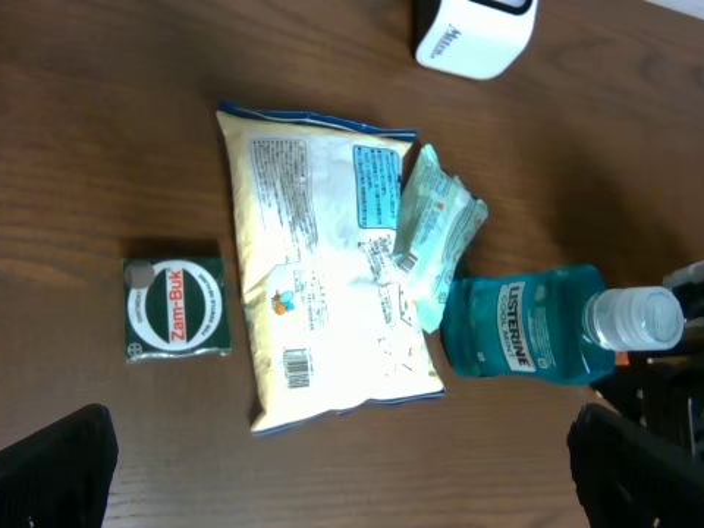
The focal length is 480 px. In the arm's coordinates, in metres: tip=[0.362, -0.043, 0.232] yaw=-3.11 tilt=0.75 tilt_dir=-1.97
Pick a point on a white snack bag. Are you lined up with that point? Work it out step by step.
White snack bag: pixel (332, 323)
Spot straight below the gripper: (205, 384)
Error right in the picture ≈ 0.072 m
Error up in the picture ≈ 0.041 m
Picture right, in the arm's axes = (cos(yaw), sin(yaw)) = (cos(-3.11), sin(-3.11)) = (-1.000, -0.032)
Picture up, in the arm's axes = (-sin(yaw), cos(yaw)) = (0.032, -1.000)
Move = error right × picture right + error up × picture up = 0.072 × (-1.000, -0.032) + 0.041 × (0.032, -1.000) = (-0.071, -0.043) m
New position = tip + move = (0.362, -0.043) + (-0.071, -0.043) = (0.291, -0.086) m
Length of the move = √((-0.071)² + (-0.043)²) = 0.083 m
Lined up (within 0.02 m)? 0.083 ≥ 0.02, so no
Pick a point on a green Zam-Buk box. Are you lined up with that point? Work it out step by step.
Green Zam-Buk box: pixel (176, 288)
Spot straight below the gripper: (205, 384)
Error right in the picture ≈ -0.024 m
Error up in the picture ≈ 0.060 m
Picture right, in the arm's axes = (cos(yaw), sin(yaw)) = (cos(-3.11), sin(-3.11)) = (-1.000, -0.032)
Picture up, in the arm's axes = (-sin(yaw), cos(yaw)) = (0.032, -1.000)
Move = error right × picture right + error up × picture up = -0.024 × (-1.000, -0.032) + 0.060 × (0.032, -1.000) = (0.026, -0.059) m
New position = tip + move = (0.362, -0.043) + (0.026, -0.059) = (0.388, -0.102) m
Length of the move = √(0.026² + (-0.059)²) = 0.064 m
Lined up (within 0.02 m)? 0.064 ≥ 0.02, so no
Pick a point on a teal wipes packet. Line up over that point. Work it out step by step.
Teal wipes packet: pixel (443, 214)
Spot straight below the gripper: (205, 384)
Error right in the picture ≈ 0.162 m
Error up in the picture ≈ 0.126 m
Picture right, in the arm's axes = (cos(yaw), sin(yaw)) = (cos(-3.11), sin(-3.11)) = (-1.000, -0.032)
Picture up, in the arm's axes = (-sin(yaw), cos(yaw)) = (0.032, -1.000)
Move = error right × picture right + error up × picture up = 0.162 × (-1.000, -0.032) + 0.126 × (0.032, -1.000) = (-0.158, -0.131) m
New position = tip + move = (0.362, -0.043) + (-0.158, -0.131) = (0.204, -0.174) m
Length of the move = √((-0.158)² + (-0.131)²) = 0.205 m
Lined up before the move (within 0.02 m)? 0.205 ≥ 0.02, so no
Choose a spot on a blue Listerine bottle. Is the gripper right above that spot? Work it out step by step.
Blue Listerine bottle: pixel (541, 324)
Spot straight below the gripper: (205, 384)
Error right in the picture ≈ 0.184 m
Error up in the picture ≈ 0.039 m
Picture right, in the arm's axes = (cos(yaw), sin(yaw)) = (cos(-3.11), sin(-3.11)) = (-1.000, -0.032)
Picture up, in the arm's axes = (-sin(yaw), cos(yaw)) = (0.032, -1.000)
Move = error right × picture right + error up × picture up = 0.184 × (-1.000, -0.032) + 0.039 × (0.032, -1.000) = (-0.183, -0.045) m
New position = tip + move = (0.362, -0.043) + (-0.183, -0.045) = (0.179, -0.088) m
Length of the move = √((-0.183)² + (-0.045)²) = 0.188 m
Lined up (within 0.02 m)? 0.188 ≥ 0.02, so no
